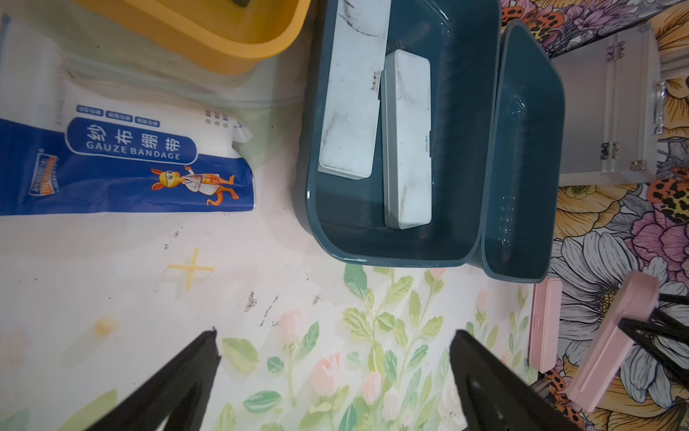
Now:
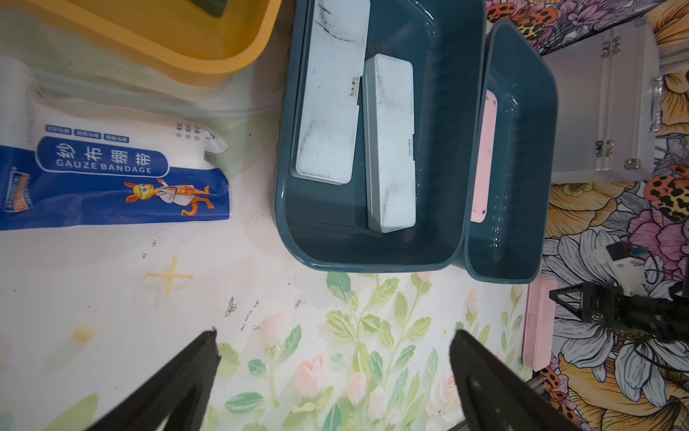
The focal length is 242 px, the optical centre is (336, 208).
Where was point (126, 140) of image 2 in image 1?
[157, 124]
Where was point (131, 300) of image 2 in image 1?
[152, 293]
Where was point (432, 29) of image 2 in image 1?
[447, 29]
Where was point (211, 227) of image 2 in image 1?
[233, 219]
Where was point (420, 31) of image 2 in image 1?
[435, 30]
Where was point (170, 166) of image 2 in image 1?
[199, 153]
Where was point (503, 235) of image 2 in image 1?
[511, 235]
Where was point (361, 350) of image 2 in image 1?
[376, 349]
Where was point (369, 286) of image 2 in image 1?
[384, 283]
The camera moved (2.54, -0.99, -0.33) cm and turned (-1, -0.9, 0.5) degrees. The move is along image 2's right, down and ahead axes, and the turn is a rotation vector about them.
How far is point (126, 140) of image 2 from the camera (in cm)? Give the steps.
In image 1: (157, 124)
Lens distortion: small
With the camera's turn undone = (157, 124) rotated by (1, 0.9, -0.5) degrees = (161, 122)
Disparity in x = 161 - 126 = 35 px
Pixels from centre = 161 - 336 = -175 px
Depth = (focal length × move right - pixels from centre × move ahead) / disparity = (242 × 2.54 - (-175) × (-0.33)) / 35 = (614.68 - 57.75) / 35 = 556.93 / 35 = 15.9 cm
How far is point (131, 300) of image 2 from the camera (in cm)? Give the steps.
In image 1: (152, 293)
Lens distortion: small
With the camera's turn undone = (152, 293) rotated by (1, 0.9, -0.5) degrees = (160, 289)
Disparity in x = 160 - 131 = 29 px
Pixels from centre = 160 - 336 = -176 px
Depth = (focal length × move right - pixels from centre × move ahead) / disparity = (242 × 2.54 - (-176) × (-0.33)) / 29 = (614.68 - 58.08) / 29 = 556.6 / 29 = 19.2 cm
